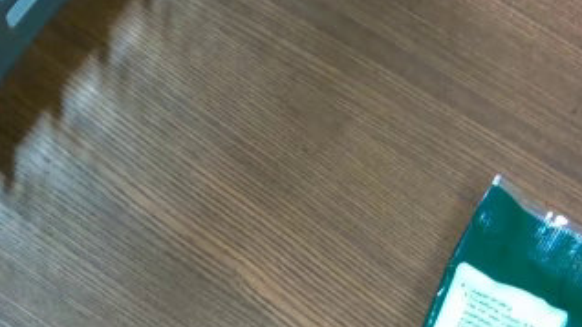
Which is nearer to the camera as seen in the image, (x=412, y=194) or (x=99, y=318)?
(x=99, y=318)

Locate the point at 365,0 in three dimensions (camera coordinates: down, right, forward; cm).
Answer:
(-8.3, 3.7, 31.8)

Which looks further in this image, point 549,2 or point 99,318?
point 549,2

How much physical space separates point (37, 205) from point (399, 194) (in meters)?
0.170

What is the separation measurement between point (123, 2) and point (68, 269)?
5.29 inches

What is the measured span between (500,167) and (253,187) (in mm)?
123

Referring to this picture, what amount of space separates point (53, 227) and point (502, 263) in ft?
0.672

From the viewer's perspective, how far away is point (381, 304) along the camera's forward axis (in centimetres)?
27.5

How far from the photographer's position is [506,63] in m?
0.322

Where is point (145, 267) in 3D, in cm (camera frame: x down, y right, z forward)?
(4.7, -6.6, 26.0)

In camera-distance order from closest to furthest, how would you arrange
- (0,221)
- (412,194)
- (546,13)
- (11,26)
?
1. (11,26)
2. (0,221)
3. (412,194)
4. (546,13)

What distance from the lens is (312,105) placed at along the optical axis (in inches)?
11.68

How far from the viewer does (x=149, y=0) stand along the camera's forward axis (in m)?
0.297

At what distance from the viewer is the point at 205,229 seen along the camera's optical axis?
10.61 inches

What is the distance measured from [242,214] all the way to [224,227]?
10 mm

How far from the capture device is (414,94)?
30.8cm

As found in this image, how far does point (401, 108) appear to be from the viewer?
0.305 meters

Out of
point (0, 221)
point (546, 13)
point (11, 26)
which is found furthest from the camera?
point (546, 13)

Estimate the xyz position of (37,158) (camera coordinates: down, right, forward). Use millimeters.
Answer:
(-3, -118, 265)

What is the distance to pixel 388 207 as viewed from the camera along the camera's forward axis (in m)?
0.289

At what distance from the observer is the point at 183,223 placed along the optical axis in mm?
269

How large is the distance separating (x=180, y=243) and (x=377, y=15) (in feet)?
0.508
